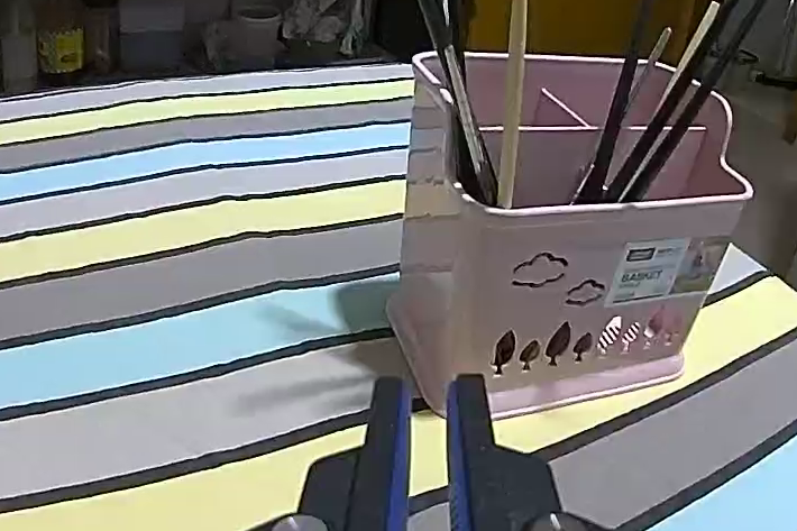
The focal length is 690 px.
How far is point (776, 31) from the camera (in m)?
3.478
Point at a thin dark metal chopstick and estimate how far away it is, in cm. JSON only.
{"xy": [630, 62], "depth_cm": 28.8}
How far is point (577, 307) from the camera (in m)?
0.290
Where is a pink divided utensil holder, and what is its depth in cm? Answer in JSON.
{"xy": [555, 300], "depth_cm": 28.4}
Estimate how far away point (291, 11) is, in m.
1.619
